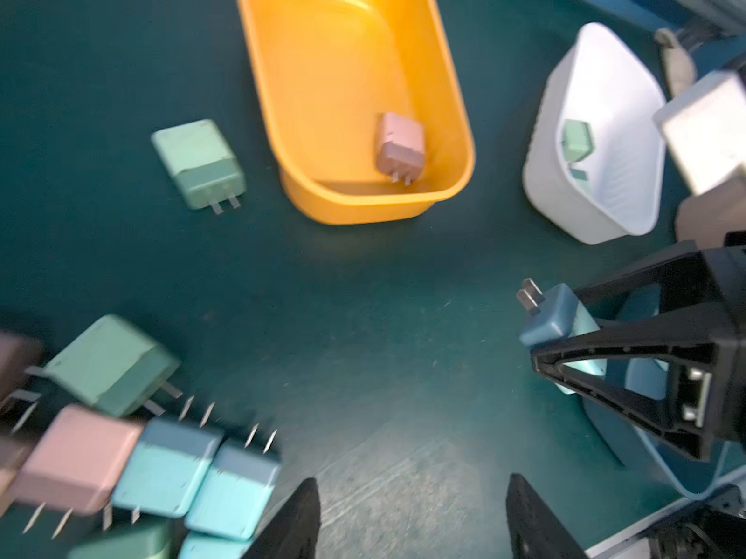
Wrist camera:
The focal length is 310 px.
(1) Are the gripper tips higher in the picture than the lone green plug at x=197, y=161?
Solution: No.
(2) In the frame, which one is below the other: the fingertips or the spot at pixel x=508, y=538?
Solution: In the frame, the spot at pixel x=508, y=538 is below the fingertips.
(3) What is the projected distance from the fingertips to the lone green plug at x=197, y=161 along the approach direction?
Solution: 171 mm or so.
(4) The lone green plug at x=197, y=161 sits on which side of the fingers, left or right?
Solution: That's left.
